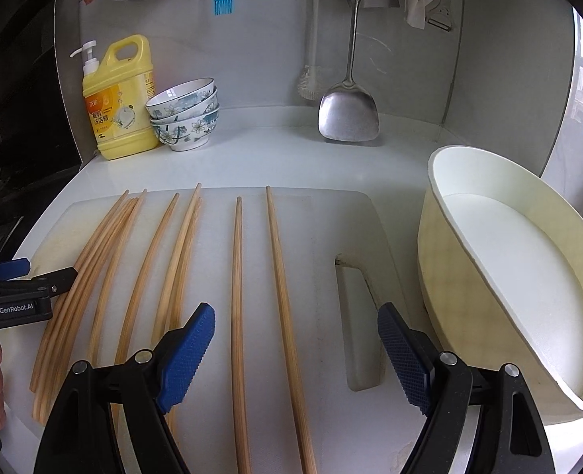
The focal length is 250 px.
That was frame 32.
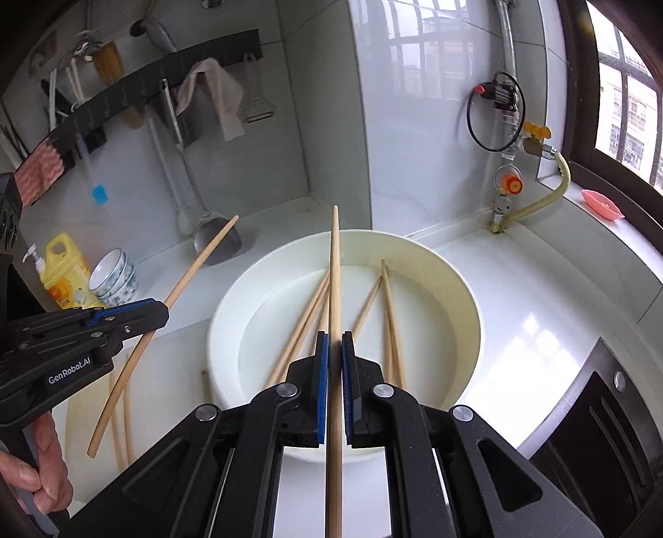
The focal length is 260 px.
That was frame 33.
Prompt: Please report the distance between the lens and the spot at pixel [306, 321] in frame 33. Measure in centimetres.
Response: 31.0 centimetres.

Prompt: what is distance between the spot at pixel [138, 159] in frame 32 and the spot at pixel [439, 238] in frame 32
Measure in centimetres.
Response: 42.9 centimetres.

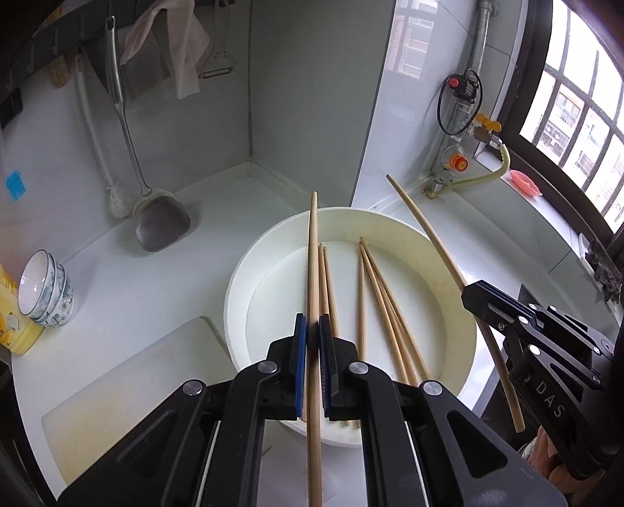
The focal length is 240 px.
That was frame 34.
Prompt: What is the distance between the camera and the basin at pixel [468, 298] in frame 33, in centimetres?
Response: 24.4 centimetres.

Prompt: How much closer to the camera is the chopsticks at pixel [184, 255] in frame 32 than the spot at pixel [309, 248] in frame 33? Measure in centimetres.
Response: 18.7 centimetres.

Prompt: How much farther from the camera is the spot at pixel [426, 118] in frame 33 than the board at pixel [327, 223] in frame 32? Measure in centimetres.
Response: 6.9 centimetres.

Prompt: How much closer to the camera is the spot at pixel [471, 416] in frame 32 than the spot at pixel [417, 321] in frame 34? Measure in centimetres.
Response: 19.9 centimetres.

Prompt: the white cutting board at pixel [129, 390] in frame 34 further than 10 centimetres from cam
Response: Yes.

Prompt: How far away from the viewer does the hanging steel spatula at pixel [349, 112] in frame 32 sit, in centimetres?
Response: 32.4 centimetres.

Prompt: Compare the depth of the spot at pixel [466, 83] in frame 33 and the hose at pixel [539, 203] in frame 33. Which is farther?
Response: The hose at pixel [539, 203] in frame 33.

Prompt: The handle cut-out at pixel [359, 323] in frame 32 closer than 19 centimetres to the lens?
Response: Yes.

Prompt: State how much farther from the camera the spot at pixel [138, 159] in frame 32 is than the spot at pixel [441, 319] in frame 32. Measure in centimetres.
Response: 22.2 centimetres.

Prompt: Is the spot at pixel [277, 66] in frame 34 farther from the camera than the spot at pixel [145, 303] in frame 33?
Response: Yes.

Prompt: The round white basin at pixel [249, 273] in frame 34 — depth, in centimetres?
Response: 27.0 centimetres.

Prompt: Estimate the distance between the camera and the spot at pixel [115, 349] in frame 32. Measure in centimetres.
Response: 11.5 centimetres.

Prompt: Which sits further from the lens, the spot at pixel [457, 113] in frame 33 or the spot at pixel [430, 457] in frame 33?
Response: The spot at pixel [457, 113] in frame 33.

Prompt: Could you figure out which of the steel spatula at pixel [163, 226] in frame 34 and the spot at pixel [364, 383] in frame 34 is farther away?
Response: The steel spatula at pixel [163, 226] in frame 34.

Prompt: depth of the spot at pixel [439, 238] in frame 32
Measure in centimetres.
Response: 12.0 centimetres.

